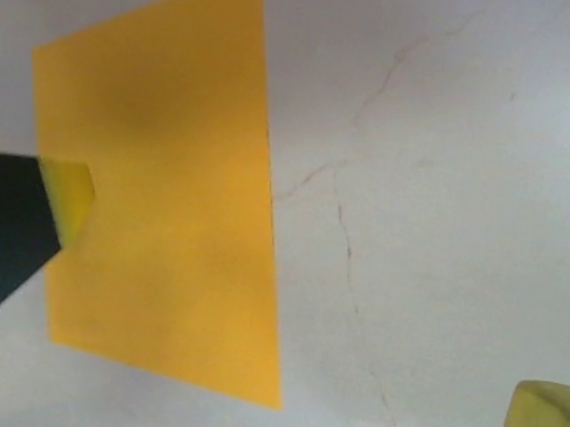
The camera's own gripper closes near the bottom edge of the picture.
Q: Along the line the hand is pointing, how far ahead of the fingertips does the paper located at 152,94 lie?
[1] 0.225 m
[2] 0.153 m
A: [1]
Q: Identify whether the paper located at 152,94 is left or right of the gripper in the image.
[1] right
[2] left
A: [2]
